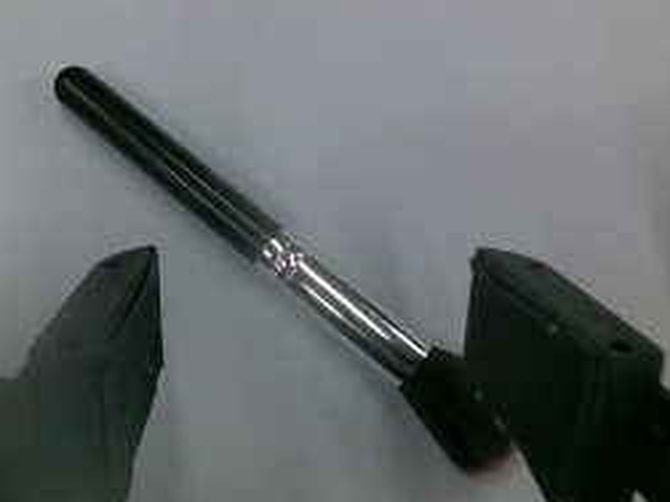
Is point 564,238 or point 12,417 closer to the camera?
point 12,417

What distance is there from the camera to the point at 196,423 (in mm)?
148

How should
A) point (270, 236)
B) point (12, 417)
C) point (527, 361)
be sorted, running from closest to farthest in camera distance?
point (12, 417)
point (527, 361)
point (270, 236)

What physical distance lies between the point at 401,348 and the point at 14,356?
0.10m

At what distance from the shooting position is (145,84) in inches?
6.14

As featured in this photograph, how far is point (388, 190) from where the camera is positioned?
155 mm

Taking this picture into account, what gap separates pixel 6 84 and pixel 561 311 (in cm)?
15.4

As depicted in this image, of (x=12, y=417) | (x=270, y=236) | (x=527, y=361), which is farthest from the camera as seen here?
(x=270, y=236)

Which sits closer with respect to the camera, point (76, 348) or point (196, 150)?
point (76, 348)

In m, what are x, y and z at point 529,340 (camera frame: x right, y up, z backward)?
(0.027, -0.013, -0.086)

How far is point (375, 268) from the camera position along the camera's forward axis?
0.15m

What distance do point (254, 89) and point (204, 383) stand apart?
0.08m

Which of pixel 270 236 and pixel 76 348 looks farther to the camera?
pixel 270 236

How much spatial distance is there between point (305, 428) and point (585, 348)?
3.57 inches

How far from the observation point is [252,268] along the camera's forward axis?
15.2 cm

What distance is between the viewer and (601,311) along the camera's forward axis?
0.08 metres

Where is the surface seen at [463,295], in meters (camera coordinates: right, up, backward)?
(0.032, -0.011, -0.153)

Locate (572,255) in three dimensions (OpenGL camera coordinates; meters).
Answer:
(0.059, -0.001, -0.155)

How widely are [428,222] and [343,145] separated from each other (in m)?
0.03

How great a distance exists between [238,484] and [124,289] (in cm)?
8.4

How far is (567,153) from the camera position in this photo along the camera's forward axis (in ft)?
0.52

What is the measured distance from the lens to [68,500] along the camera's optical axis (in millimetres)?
67

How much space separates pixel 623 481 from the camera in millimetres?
76
